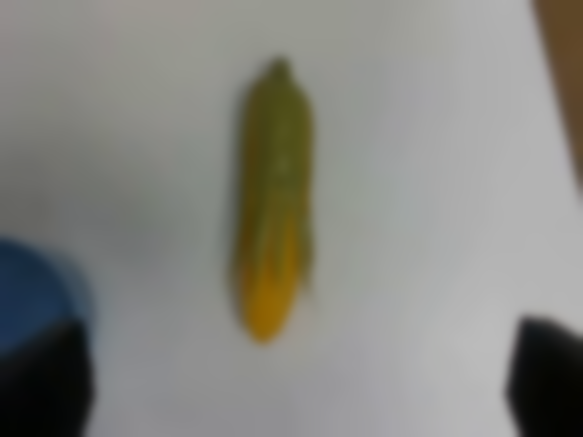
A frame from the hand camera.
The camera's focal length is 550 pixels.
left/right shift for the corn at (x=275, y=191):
0.7 centimetres to the left
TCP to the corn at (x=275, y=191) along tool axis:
24.9 centimetres
